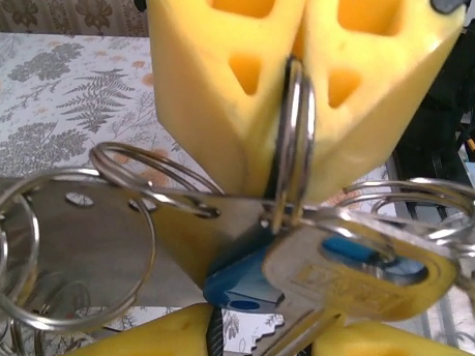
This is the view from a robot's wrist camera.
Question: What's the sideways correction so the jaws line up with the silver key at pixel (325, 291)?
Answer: 11 mm right.

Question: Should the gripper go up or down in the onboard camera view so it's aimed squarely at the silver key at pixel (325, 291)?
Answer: Up.

